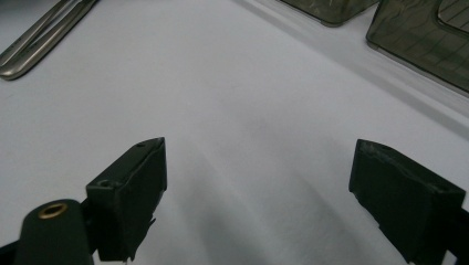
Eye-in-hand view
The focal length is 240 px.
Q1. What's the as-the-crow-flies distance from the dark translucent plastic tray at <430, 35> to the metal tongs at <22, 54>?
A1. 30.2 centimeters

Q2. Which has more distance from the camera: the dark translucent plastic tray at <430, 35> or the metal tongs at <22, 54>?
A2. the metal tongs

